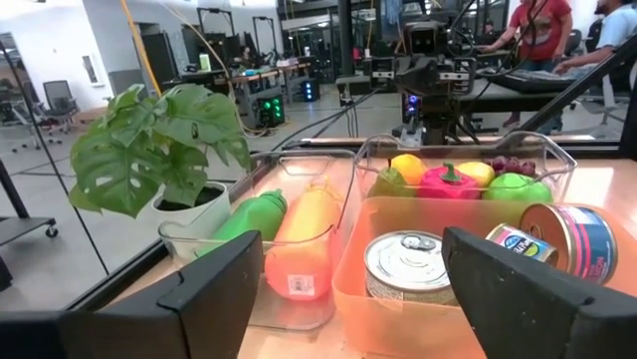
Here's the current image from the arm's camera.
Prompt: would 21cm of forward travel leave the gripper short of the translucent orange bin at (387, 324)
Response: no

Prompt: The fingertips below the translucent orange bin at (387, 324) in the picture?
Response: no

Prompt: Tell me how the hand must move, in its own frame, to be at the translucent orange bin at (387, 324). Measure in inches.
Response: right 1.7in, then down 5.5in, then forward 4.2in

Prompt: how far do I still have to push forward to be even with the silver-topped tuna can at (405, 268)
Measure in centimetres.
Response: 13.6cm

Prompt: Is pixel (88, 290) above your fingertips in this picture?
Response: no

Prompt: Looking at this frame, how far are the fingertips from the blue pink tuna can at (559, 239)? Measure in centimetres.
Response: 27.6cm

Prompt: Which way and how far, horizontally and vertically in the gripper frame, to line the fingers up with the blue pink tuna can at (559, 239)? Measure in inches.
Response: right 8.1in, then down 3.6in

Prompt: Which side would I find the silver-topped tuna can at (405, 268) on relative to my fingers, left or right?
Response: right

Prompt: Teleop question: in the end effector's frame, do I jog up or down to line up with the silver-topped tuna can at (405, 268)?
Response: down

